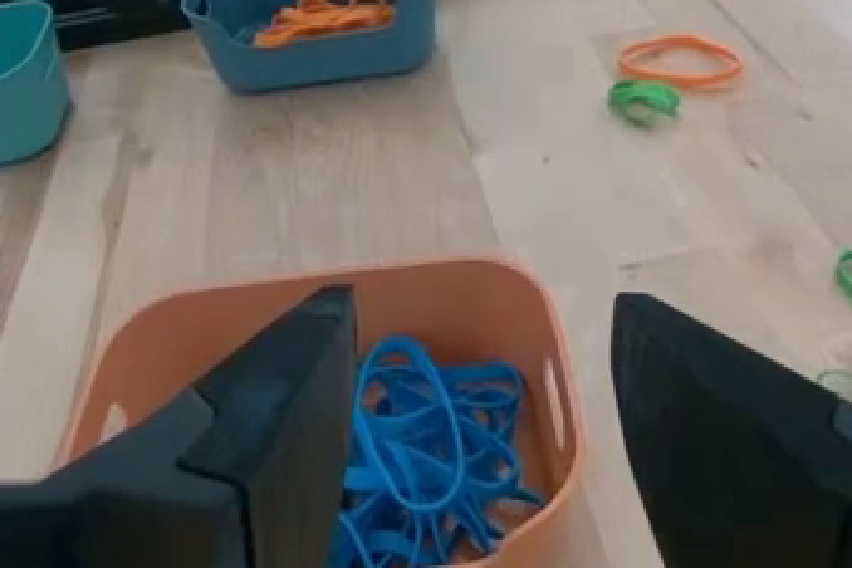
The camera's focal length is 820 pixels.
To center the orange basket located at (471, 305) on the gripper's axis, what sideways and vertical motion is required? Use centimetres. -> right: 0.9 centimetres, then down: 9.2 centimetres
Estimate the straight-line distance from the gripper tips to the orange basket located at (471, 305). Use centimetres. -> 19.0 centimetres
